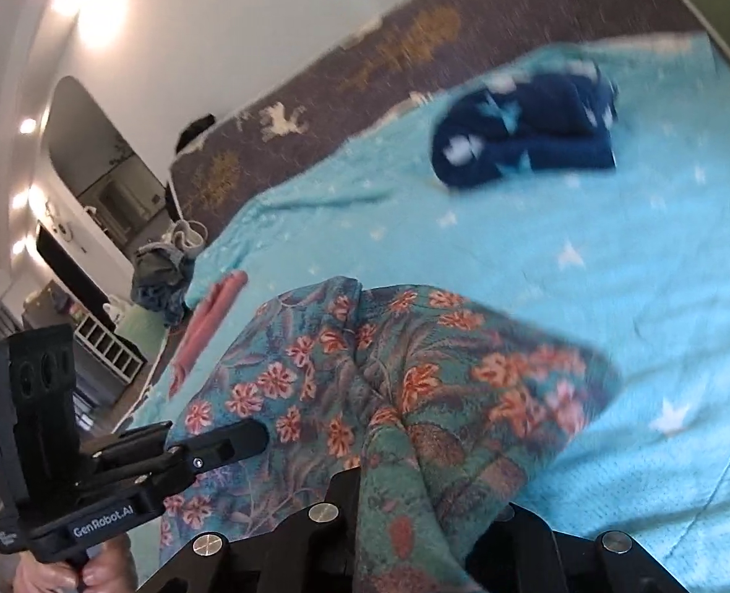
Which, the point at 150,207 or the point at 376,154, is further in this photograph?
the point at 150,207

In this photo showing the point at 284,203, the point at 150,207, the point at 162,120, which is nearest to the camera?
the point at 284,203

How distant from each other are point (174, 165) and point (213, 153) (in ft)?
0.84

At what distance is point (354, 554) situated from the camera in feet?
0.22

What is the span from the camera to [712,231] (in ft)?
0.64

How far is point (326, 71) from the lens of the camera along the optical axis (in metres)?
1.14

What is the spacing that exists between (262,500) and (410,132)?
79.7 cm

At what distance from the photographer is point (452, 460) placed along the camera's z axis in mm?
89

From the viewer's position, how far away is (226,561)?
64mm

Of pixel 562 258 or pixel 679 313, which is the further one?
pixel 562 258

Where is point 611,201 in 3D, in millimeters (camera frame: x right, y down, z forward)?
(200, -86, 264)

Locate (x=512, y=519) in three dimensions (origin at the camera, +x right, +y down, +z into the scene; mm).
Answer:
(33, 51, 73)

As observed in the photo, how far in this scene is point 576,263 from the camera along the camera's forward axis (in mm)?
227

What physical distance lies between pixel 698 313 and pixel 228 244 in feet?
4.33

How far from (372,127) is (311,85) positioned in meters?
0.41

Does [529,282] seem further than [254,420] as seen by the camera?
Yes

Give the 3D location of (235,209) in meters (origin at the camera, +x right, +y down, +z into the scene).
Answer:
(-0.494, -0.334, 1.373)

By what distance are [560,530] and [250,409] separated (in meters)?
0.16

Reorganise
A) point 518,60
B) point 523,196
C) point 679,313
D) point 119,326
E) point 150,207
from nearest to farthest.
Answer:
point 679,313, point 523,196, point 518,60, point 119,326, point 150,207

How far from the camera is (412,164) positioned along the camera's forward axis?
2.476 feet

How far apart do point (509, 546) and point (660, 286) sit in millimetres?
197

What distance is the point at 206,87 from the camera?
1.40 metres

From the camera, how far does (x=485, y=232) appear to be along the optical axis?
0.31 metres
